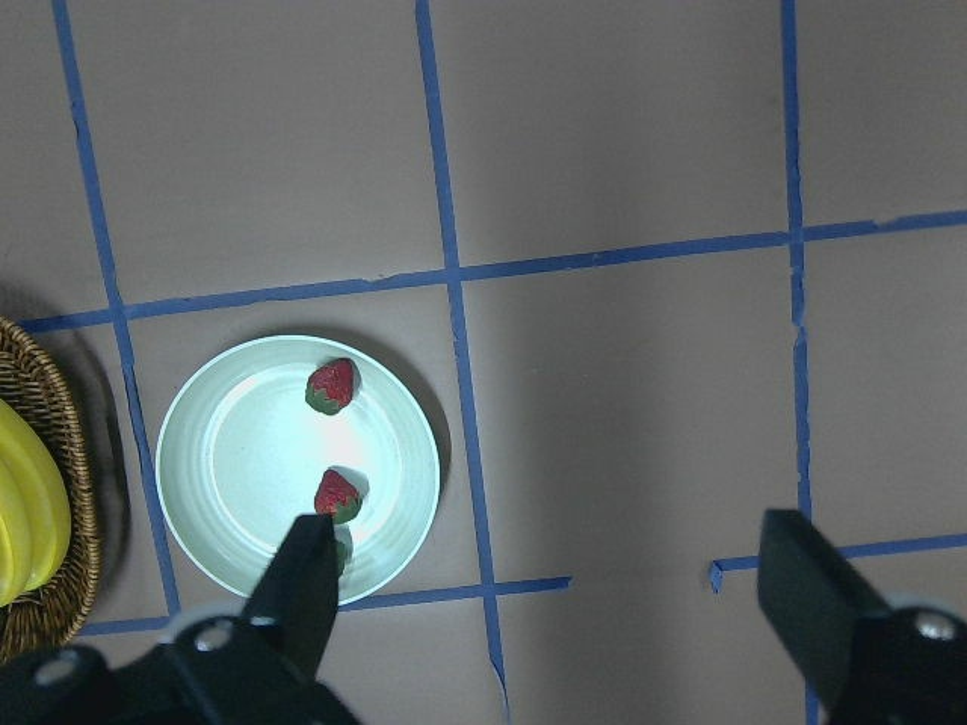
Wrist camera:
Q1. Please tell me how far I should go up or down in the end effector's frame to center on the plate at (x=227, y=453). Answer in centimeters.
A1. Down by 9.9 cm.

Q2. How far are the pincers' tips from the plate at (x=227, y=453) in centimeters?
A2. 40.1 cm.

